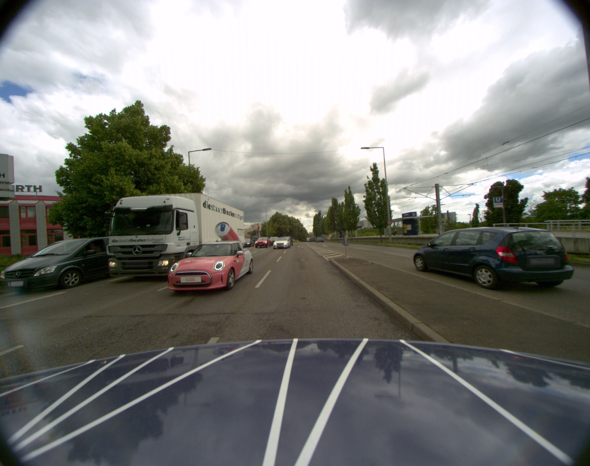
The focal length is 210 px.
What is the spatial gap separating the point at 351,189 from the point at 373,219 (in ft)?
41.8

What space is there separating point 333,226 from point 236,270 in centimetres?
4199

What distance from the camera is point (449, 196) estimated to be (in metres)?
25.8

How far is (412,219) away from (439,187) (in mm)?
6407

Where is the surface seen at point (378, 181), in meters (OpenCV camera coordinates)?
(10.48, -6.80, 26.36)

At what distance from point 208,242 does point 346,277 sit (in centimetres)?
703

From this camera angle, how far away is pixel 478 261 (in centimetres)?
536

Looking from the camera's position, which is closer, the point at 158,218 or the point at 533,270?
the point at 533,270

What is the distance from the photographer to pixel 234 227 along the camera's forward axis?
14543 millimetres

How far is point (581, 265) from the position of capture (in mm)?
3591

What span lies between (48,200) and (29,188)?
2492 mm

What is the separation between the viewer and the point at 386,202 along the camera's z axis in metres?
25.4

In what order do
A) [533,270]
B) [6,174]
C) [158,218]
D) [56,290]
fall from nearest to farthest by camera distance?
[533,270], [56,290], [158,218], [6,174]

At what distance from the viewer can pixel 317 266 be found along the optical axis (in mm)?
10635

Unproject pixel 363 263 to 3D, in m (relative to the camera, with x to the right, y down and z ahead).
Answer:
(3.25, 1.38, 10.04)

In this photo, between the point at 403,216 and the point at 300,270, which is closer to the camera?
the point at 300,270

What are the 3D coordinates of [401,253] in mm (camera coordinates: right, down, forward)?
(7839, 1317, 15422)

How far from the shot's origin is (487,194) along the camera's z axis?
138 feet

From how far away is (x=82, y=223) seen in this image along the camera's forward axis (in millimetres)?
12745

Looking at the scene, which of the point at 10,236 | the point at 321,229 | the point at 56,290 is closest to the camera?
the point at 56,290

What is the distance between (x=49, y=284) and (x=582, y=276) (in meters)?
13.4

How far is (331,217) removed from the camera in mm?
47337

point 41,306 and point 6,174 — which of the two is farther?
point 6,174
